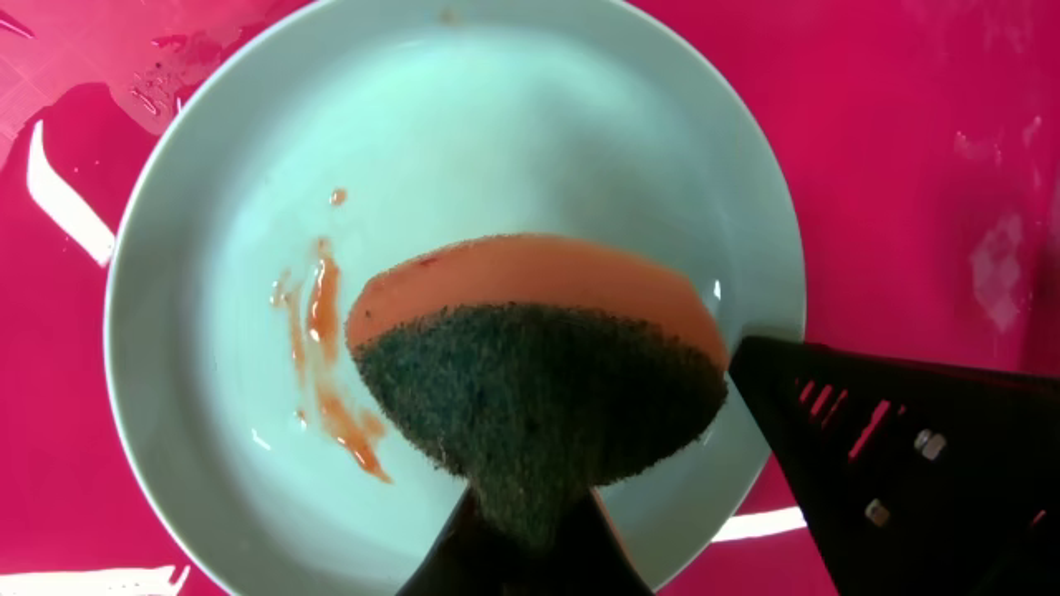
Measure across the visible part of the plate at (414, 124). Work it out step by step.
Real span ≈ 18.3 cm
Opposite edges: (123, 440), (714, 71)
Span in the image = √((714 - 123)² + (440 - 71)²) = 697 px
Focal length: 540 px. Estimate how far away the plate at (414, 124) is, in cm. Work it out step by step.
Distance = focal length × real span / span in the image = 540 × 18.3 / 697 = 14.2 cm
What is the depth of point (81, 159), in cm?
12.6
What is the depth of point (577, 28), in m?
0.143
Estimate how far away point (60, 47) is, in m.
0.122
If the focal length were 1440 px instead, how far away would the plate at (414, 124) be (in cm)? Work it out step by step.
Distance = focal length × real span / span in the image = 1440 × 18.3 / 697 = 37.8 cm
